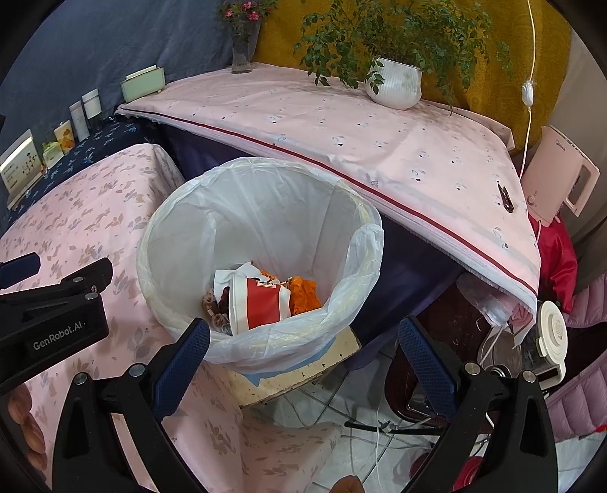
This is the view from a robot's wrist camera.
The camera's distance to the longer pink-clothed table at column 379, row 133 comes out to 37 cm.
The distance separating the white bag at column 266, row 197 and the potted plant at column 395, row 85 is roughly 46 cm.
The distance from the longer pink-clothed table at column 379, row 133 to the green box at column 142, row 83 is 93 cm.
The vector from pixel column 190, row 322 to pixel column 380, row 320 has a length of 62 cm.
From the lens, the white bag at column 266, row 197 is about 34 cm away.
